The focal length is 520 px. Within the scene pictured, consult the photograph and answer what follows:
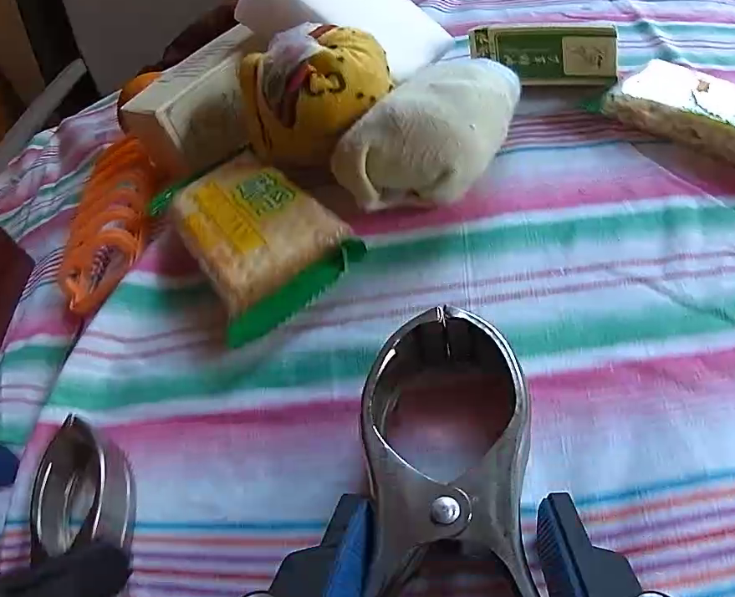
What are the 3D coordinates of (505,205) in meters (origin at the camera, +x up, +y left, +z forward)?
(0.036, -0.050, 0.186)

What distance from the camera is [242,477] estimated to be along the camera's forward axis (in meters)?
0.146

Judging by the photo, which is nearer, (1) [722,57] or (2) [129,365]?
(2) [129,365]

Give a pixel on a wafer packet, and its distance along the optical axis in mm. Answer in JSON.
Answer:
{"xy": [714, 125], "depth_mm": 166}

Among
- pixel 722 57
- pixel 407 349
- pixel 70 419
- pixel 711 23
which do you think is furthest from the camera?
pixel 711 23

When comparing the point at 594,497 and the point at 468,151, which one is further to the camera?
the point at 468,151

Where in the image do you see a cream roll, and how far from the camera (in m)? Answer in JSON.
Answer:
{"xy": [431, 136], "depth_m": 0.170}

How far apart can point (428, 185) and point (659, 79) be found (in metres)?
0.126

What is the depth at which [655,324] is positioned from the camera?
0.136 metres

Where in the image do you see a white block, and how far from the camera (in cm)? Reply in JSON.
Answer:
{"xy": [330, 3], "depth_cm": 21.6}

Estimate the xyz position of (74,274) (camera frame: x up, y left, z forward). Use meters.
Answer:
(0.017, 0.149, 0.231)

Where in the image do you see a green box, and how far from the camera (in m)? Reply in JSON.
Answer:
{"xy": [543, 53], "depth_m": 0.213}

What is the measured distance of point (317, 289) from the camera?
17.4 cm

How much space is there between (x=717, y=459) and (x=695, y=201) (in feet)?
0.340

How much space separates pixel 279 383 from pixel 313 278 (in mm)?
37

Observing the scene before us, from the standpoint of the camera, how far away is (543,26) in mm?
206

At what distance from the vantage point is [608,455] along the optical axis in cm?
11.7

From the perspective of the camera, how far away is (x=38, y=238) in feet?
1.026

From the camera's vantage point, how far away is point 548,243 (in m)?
0.169

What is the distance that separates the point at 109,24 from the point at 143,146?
86.8cm

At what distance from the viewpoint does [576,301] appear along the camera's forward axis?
0.493 ft
